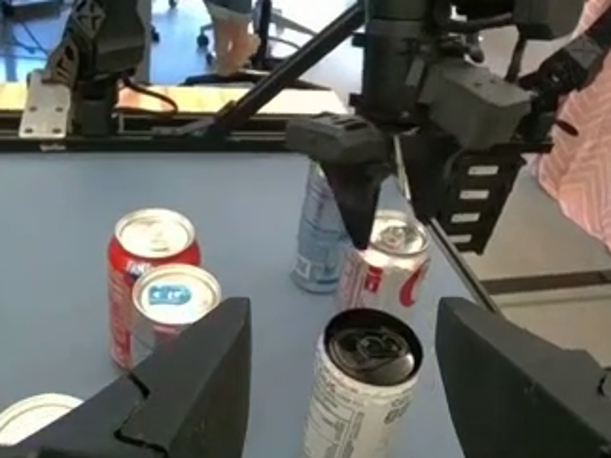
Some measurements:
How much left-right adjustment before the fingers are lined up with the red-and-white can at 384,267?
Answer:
right by 6.1cm
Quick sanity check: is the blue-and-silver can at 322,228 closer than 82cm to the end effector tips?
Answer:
yes
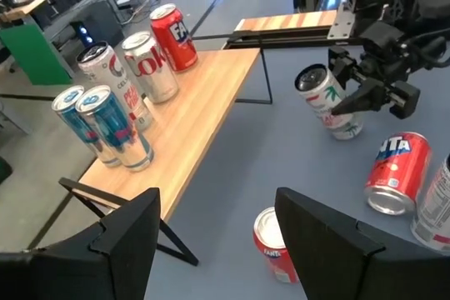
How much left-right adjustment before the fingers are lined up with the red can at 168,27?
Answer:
left by 5.1cm
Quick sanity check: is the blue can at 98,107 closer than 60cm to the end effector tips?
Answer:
yes
